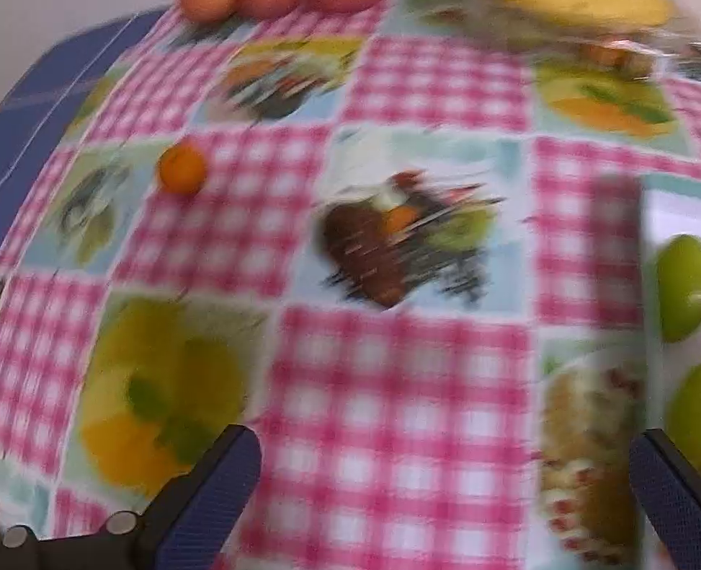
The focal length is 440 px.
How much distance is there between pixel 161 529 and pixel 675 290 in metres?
0.202

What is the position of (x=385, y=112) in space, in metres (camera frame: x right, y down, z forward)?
(0.019, -0.111, 0.270)

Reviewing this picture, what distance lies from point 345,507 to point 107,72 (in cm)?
46.6

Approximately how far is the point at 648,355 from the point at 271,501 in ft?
0.573

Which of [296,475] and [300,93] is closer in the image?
[296,475]

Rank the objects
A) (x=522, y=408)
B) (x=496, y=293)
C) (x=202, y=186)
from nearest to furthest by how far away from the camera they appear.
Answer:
(x=522, y=408) → (x=496, y=293) → (x=202, y=186)

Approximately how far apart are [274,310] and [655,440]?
17.8cm

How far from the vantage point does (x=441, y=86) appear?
0.903ft

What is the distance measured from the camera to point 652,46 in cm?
23.1

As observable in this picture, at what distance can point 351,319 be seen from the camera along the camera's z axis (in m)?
0.211

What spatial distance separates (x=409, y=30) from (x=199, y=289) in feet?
0.879

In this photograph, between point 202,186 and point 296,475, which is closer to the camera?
point 296,475

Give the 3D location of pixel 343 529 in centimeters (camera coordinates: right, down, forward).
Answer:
(-0.7, 10.1, 16.6)

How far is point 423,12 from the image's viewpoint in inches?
13.56

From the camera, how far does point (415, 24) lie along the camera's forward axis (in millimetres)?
335

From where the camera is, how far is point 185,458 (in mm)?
191

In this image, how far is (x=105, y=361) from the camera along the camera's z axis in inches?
8.81

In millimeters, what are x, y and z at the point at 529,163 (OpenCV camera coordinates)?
(102, -72, 235)

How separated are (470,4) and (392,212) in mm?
183

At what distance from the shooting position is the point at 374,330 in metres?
0.206

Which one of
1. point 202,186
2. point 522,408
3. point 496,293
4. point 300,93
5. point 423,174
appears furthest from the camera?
point 300,93

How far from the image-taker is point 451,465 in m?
0.171

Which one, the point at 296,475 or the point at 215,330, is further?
the point at 215,330
